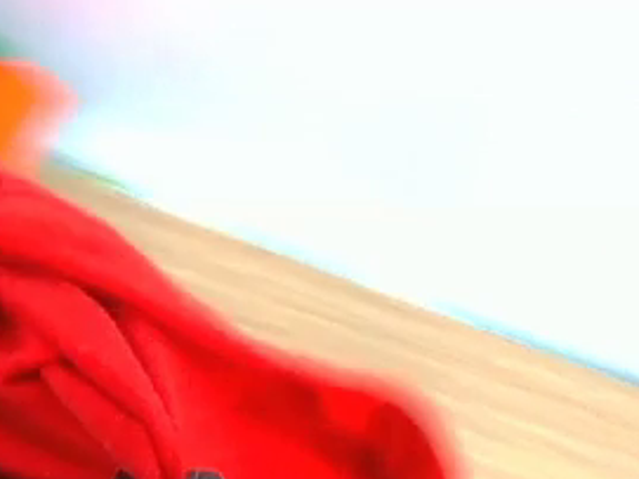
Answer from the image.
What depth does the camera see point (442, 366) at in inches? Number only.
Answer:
25
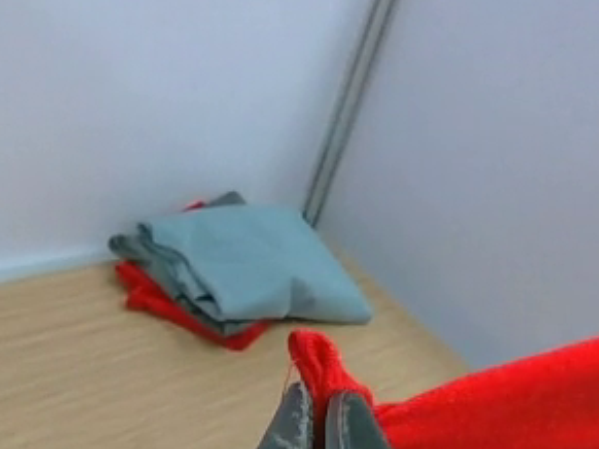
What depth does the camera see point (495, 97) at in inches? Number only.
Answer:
42
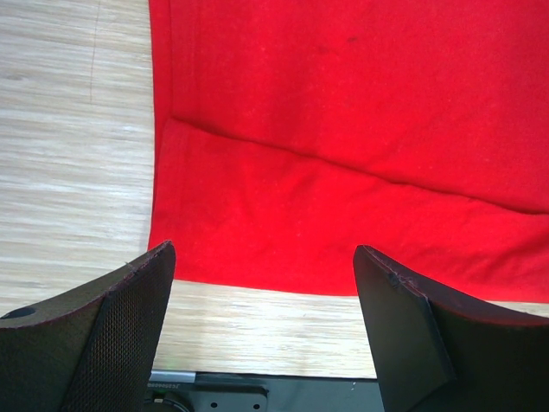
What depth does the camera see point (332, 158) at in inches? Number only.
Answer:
11
